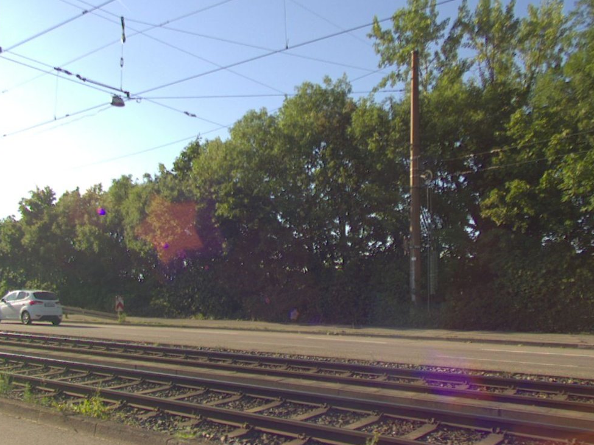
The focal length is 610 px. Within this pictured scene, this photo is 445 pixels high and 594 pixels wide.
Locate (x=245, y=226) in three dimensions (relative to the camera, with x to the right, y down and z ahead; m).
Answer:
(-2.62, 0.19, 30.52)

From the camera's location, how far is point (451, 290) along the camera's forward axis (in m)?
26.0

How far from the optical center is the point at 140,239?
109 feet

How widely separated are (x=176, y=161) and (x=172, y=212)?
25.5ft

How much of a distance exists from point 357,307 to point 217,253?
25.0 feet

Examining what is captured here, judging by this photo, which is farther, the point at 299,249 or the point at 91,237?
the point at 91,237

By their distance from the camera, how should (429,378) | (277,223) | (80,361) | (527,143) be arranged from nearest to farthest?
(429,378), (80,361), (527,143), (277,223)

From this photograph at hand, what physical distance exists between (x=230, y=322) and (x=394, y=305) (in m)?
8.16

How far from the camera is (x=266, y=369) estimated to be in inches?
382

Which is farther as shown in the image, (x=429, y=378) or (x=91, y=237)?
(x=91, y=237)

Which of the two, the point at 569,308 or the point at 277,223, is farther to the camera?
the point at 277,223

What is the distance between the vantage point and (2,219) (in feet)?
141

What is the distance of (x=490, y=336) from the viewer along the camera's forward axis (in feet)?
71.9

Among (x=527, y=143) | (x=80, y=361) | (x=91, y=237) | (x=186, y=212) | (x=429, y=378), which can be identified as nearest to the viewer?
(x=429, y=378)

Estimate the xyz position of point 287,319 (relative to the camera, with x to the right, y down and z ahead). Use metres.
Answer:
(-0.46, 4.52, 28.95)

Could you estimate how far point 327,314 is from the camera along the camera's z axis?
92.1ft

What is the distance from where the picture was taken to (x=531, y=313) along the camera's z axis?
23.6m

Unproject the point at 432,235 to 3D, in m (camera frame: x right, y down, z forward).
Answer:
(6.35, 0.66, 29.93)

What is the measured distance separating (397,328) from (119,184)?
23141 mm

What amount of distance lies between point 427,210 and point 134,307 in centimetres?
1701

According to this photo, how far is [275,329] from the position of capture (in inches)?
1002

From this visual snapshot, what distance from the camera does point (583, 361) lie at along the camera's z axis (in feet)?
47.3

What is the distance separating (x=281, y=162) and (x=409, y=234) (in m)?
7.17
